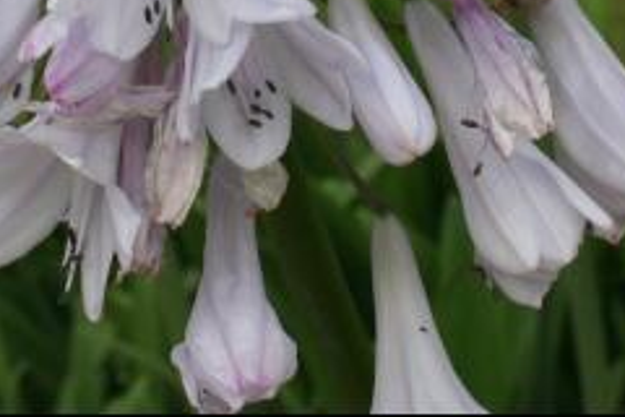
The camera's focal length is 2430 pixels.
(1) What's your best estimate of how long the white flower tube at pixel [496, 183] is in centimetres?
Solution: 4.3 cm
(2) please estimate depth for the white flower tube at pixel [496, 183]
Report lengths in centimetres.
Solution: 33.6 cm
